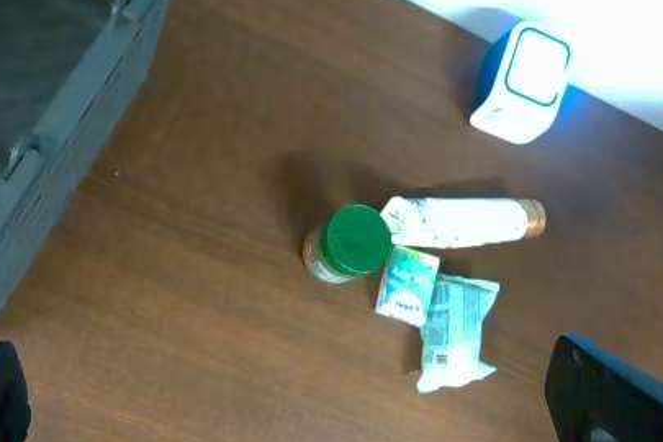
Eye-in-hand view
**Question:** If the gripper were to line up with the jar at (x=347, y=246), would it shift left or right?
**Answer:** right

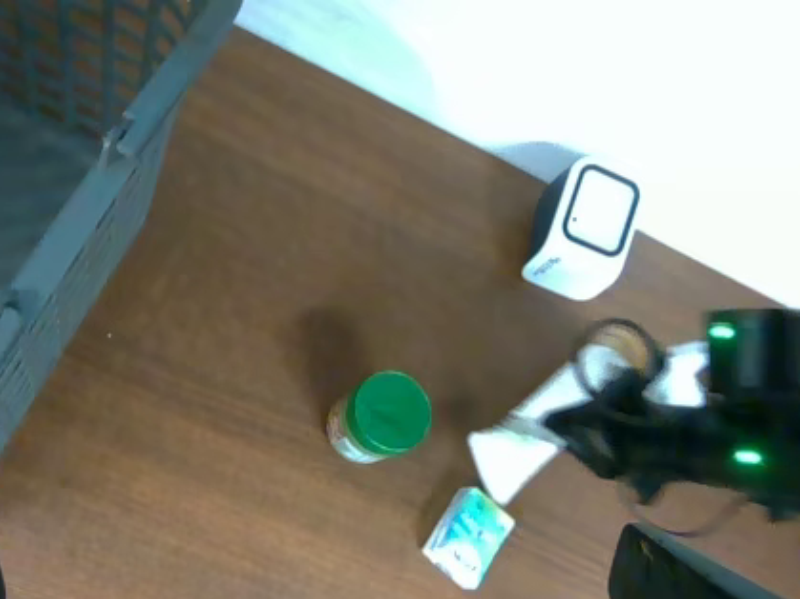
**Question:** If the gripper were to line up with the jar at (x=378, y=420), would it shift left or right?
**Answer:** right

